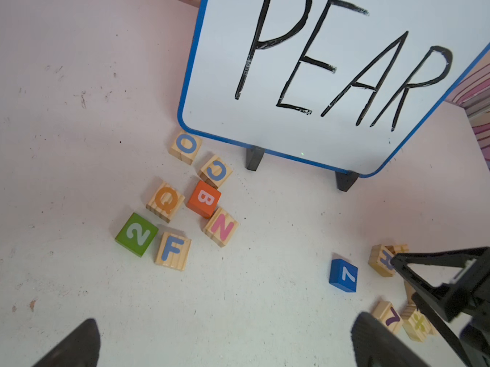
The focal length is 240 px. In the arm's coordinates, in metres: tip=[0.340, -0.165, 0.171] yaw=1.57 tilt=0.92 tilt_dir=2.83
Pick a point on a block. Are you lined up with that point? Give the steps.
Block: pixel (139, 231)
Where the gripper would land if lowered vertically: (155, 316)
Error right in the image ≈ -0.025 m
Error up in the image ≈ 0.071 m
Image right, in the arm's axes = (cos(yaw), sin(yaw)) = (cos(1.57), sin(1.57)) = (0.001, 1.000)
Image up, in the arm's axes = (-sin(yaw), cos(yaw)) = (-1.000, 0.001)
Move = error right · image right + error up · image up = -0.025 · (0.001, 1.000) + 0.071 · (-1.000, 0.001) = (-0.071, -0.025) m
Goal = tip + move = (0.340, -0.165) + (-0.071, -0.025) = (0.269, -0.190) m
Length of the move = √((-0.071)² + (-0.025)²) = 0.075 m
Lined up (within 0.02 m)? 0.075 ≥ 0.02, so no
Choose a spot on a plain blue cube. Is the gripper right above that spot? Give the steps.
Plain blue cube: pixel (344, 272)
Where the gripper would land if lowered vertically: (155, 316)
Error right in the image ≈ 0.224 m
Error up in the image ≈ 0.042 m
Image right, in the arm's axes = (cos(yaw), sin(yaw)) = (cos(1.57), sin(1.57)) = (0.001, 1.000)
Image up, in the arm's axes = (-sin(yaw), cos(yaw)) = (-1.000, 0.001)
Move = error right · image right + error up · image up = 0.224 · (0.001, 1.000) + 0.042 · (-1.000, 0.001) = (-0.042, 0.224) m
Goal = tip + move = (0.340, -0.165) + (-0.042, 0.224) = (0.298, 0.059) m
Length of the move = √((-0.042)² + 0.224²) = 0.228 m
Lined up (within 0.02 m)? 0.228 ≥ 0.02, so no
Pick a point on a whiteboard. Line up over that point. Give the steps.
Whiteboard: pixel (325, 67)
Where the gripper would land if lowered vertically: (155, 316)
Error right in the image ≈ 0.136 m
Error up in the image ≈ 0.223 m
Image right, in the arm's axes = (cos(yaw), sin(yaw)) = (cos(1.57), sin(1.57)) = (0.001, 1.000)
Image up, in the arm's axes = (-sin(yaw), cos(yaw)) = (-1.000, 0.001)
Move = error right · image right + error up · image up = 0.136 · (0.001, 1.000) + 0.223 · (-1.000, 0.001) = (-0.223, 0.136) m
Goal = tip + move = (0.340, -0.165) + (-0.223, 0.136) = (0.117, -0.029) m
Length of the move = √((-0.223)² + 0.136²) = 0.261 m
Lined up already (within 0.02 m)? 0.261 ≥ 0.02, so no
